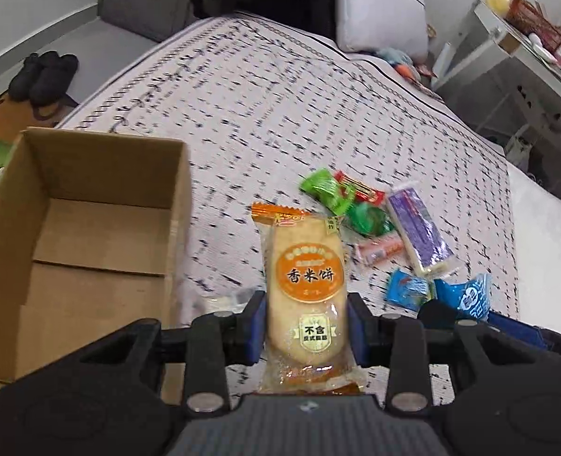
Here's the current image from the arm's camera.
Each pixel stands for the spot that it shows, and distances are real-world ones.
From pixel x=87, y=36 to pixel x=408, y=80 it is 129.9 centimeters.
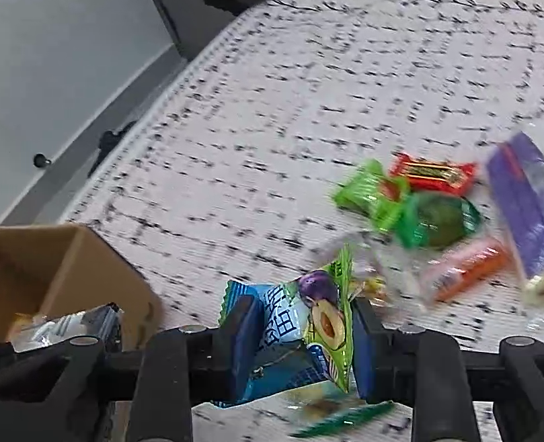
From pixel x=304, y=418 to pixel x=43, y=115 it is 137.7 centimeters.
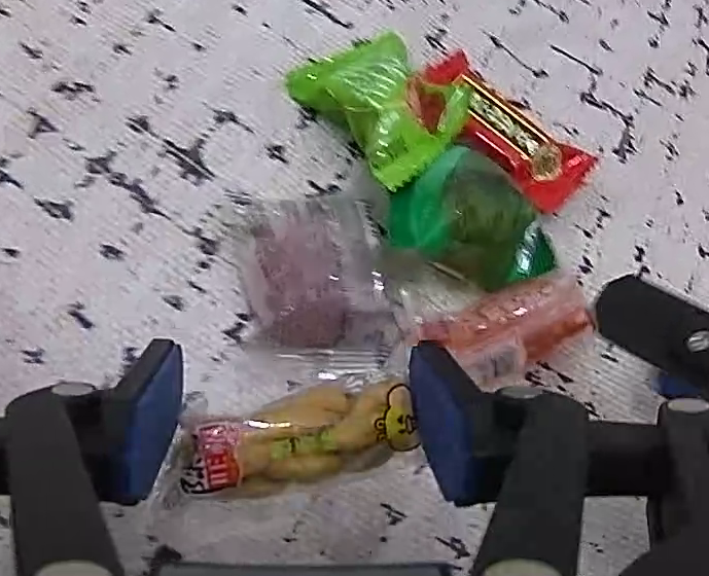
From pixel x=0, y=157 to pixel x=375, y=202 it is 11.9 centimeters.
